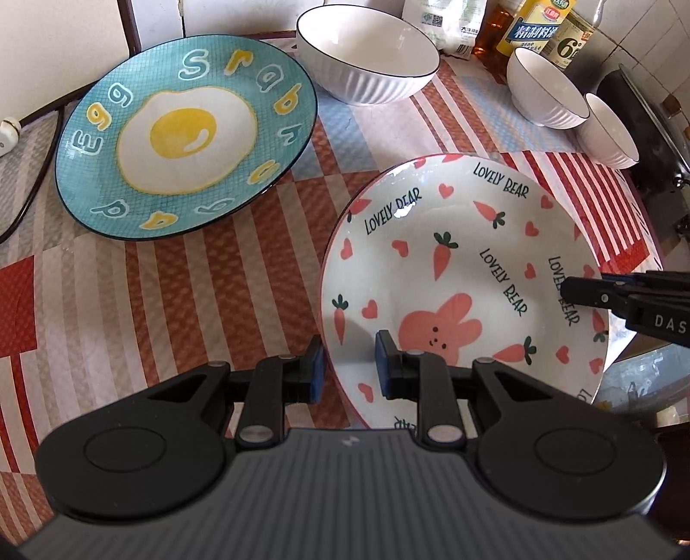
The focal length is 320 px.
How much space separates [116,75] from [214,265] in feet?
0.647

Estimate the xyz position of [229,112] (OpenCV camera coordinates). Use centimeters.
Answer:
(-9.2, -11.9, 21.6)

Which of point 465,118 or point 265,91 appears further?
point 465,118

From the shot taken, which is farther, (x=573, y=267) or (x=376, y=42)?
(x=376, y=42)

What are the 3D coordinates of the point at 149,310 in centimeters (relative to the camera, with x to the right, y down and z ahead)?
(-12.0, 2.6, 16.7)

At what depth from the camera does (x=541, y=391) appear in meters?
0.072

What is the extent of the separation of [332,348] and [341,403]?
0.052m

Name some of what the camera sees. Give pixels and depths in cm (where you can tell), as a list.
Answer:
- blue egg plate (186,129): 20.4 cm
- dark pan (647,125)

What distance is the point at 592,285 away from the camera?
16.2 cm

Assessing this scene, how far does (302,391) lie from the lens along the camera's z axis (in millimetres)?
97

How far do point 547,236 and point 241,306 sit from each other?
8.21 inches

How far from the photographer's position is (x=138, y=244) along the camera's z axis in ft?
0.582

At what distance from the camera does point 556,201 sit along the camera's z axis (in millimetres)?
190

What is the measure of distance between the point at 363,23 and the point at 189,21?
0.581ft

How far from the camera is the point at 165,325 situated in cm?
16.7

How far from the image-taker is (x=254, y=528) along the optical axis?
36mm

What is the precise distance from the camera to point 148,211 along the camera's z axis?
0.175 m
